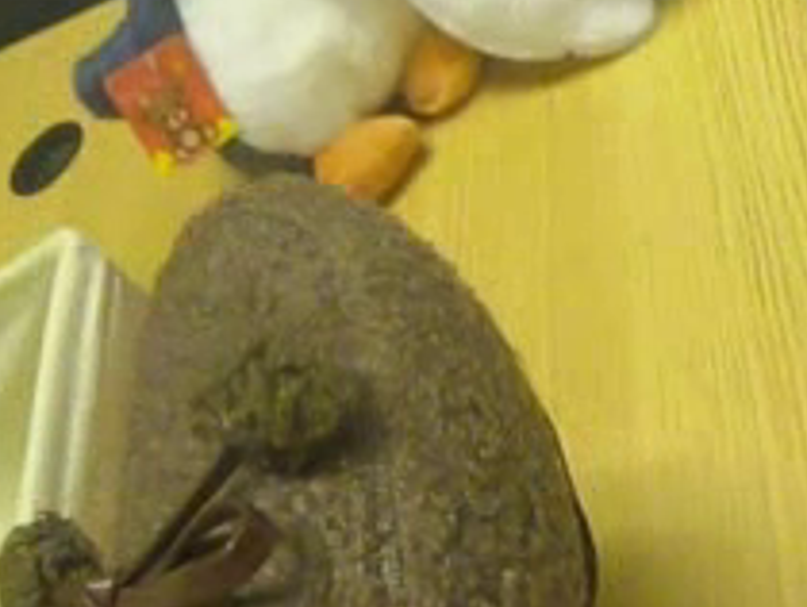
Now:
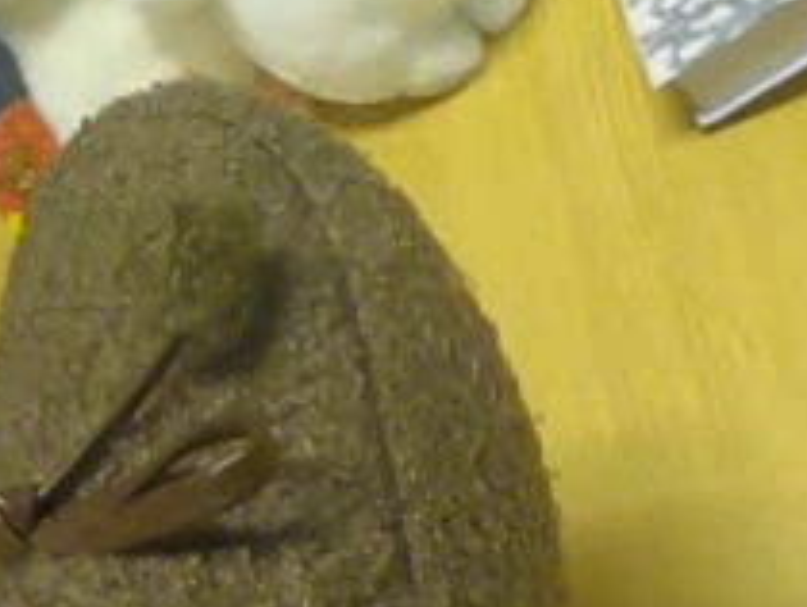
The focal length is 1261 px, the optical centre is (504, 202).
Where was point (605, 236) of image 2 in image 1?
[772, 204]
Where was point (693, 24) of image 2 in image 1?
out of view
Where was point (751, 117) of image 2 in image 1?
out of view
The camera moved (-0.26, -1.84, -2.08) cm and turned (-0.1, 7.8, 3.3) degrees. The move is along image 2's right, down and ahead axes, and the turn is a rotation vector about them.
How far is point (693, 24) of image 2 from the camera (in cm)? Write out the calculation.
Same point in image 1: out of view, so can't triangulate
Depth ≈ 44.6 cm
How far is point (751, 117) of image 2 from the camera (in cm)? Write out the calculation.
Same point in image 1: out of view, so can't triangulate
Depth ≈ 45.8 cm
